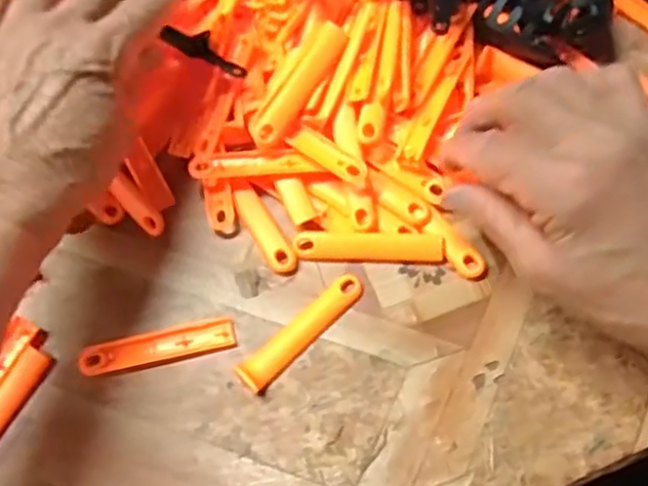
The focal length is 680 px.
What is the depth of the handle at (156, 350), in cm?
33.5
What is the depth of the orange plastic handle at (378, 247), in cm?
34.7
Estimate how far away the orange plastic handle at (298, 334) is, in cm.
33.4
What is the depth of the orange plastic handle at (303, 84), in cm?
35.9
